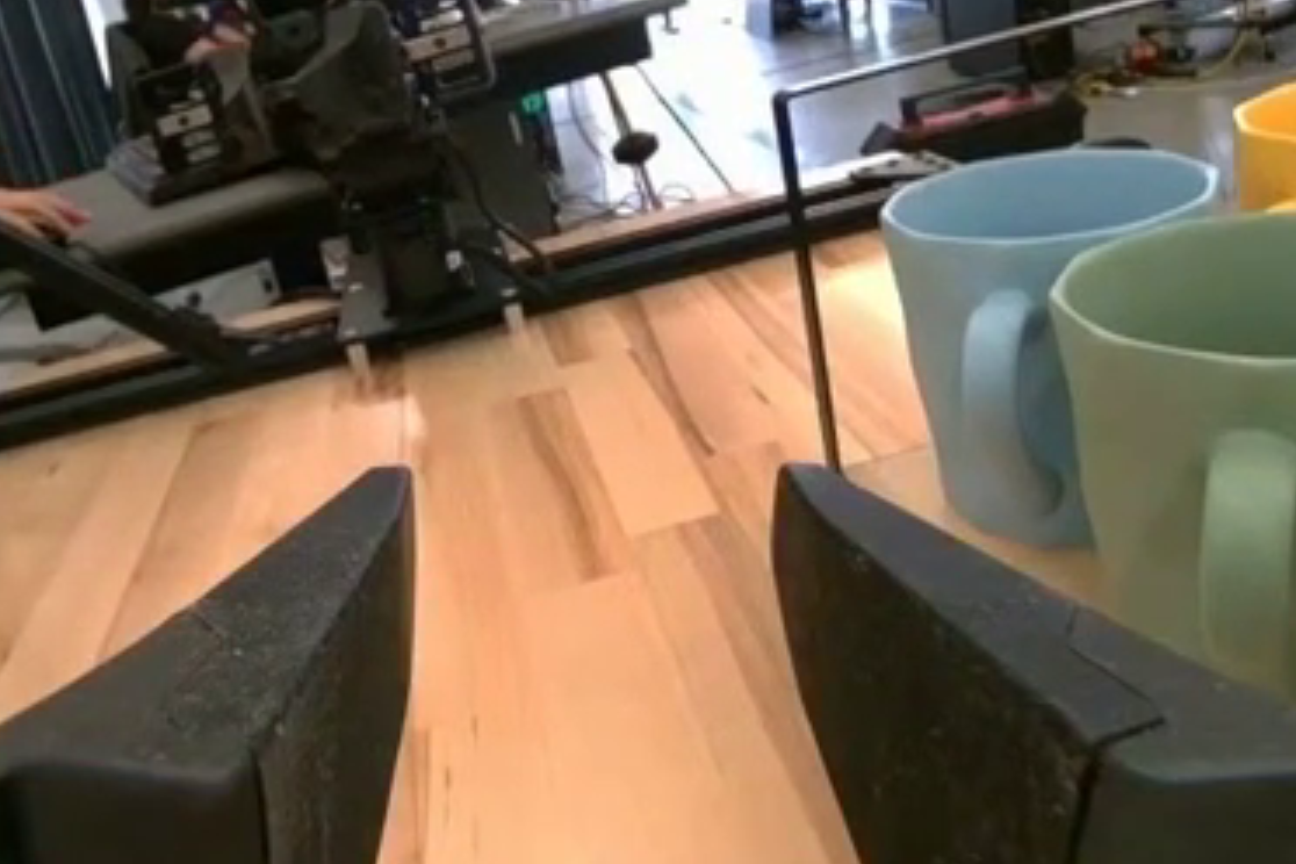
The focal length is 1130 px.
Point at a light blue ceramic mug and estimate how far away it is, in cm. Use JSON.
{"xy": [984, 357], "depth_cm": 27.8}
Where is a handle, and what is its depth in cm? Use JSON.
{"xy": [1255, 465], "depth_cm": 20.4}
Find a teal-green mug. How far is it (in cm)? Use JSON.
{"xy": [1287, 371], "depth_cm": 20.4}
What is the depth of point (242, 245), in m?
1.05
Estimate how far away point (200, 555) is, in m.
0.55
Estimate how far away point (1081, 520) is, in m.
0.31
